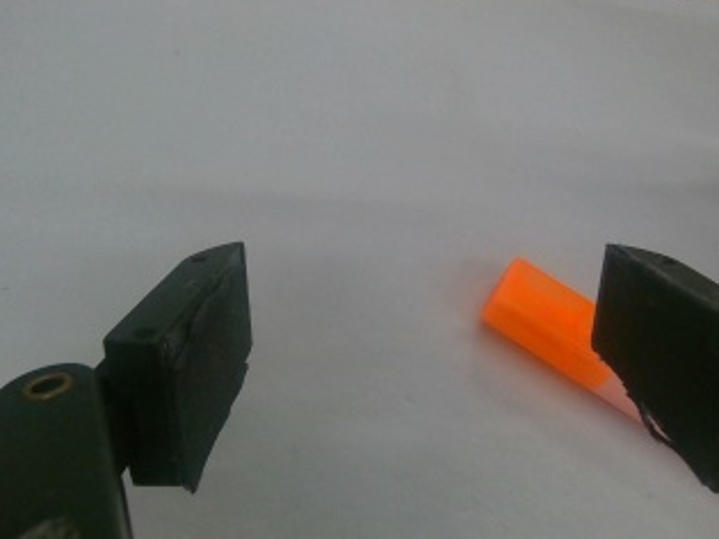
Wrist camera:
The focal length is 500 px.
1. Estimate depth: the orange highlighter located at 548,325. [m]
0.145 metres
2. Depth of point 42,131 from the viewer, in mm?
172 millimetres
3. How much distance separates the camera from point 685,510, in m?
0.138 metres
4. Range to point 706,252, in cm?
19.8 centimetres
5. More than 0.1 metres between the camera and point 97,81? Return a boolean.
true
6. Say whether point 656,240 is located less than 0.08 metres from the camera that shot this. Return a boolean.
false
